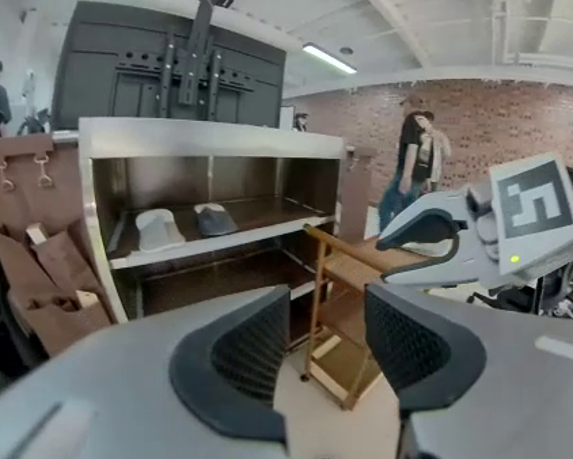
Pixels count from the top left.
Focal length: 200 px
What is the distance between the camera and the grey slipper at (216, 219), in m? 0.599 m
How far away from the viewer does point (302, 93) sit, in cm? 468.1 cm
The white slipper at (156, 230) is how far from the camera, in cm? 52.2 cm
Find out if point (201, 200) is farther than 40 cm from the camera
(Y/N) Y
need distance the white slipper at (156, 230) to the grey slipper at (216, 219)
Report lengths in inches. 6.4 in
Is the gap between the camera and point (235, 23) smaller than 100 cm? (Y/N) N
